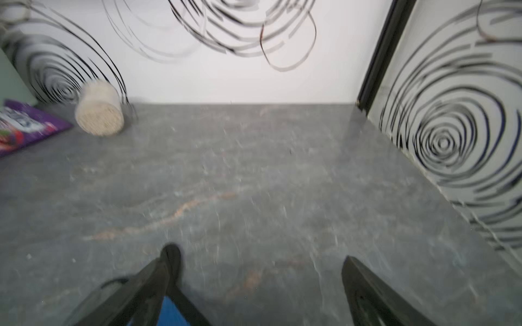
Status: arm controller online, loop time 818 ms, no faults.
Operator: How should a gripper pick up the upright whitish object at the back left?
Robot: Close the fingers gently around its sides and lift it straight up.
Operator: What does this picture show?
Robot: A blurry view of a grey, marbled surface with a whitish cylinder and a purple packet at the back left, white panels with dark swirls behind and to the right, and dark gripper fingers at the bottom.
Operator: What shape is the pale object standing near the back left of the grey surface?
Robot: Roughly cylindrical
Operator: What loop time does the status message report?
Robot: 818 ms
Operator: left/right distance from the fingertips to the spot located at [169, 313]
Roughly is fine. Reply in plain English.
Robot: Estimate: 7 cm to the left.
